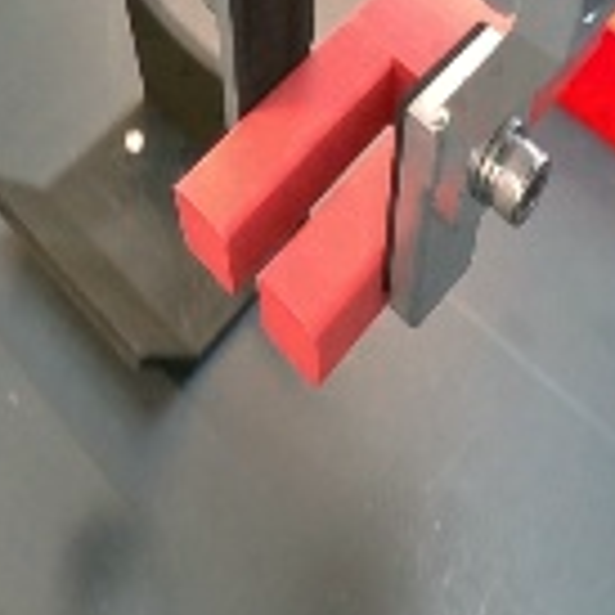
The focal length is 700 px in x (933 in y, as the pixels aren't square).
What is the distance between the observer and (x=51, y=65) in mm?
423

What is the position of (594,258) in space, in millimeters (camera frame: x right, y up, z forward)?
(143, 18, 348)

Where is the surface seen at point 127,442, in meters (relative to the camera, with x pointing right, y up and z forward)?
(-0.080, -0.045, 0.310)

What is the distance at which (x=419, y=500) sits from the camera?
29.4cm

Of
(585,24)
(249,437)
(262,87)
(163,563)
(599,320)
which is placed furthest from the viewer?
(599,320)

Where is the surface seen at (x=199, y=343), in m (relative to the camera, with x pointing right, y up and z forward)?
(-0.050, -0.013, 0.324)

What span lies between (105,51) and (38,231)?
5.54 inches

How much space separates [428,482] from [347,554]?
0.139 ft

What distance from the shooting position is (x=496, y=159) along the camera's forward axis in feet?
0.352

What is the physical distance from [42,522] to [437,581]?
6.52 inches

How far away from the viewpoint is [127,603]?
0.278 meters

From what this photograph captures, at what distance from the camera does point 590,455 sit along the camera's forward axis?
0.301 meters

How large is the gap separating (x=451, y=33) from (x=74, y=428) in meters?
0.227

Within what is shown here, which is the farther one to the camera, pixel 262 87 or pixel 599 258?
pixel 599 258

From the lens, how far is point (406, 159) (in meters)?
0.114

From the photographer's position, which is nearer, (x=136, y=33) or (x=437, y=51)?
(x=437, y=51)

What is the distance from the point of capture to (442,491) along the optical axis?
295 millimetres

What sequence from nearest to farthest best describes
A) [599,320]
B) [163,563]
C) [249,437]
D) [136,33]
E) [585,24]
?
[585,24] → [163,563] → [249,437] → [599,320] → [136,33]

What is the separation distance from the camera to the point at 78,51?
42.8 centimetres

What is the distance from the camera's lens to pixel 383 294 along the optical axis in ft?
0.447

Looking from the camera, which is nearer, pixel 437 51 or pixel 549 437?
pixel 437 51

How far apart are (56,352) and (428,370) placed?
0.176 metres

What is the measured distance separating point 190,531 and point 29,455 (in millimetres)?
79
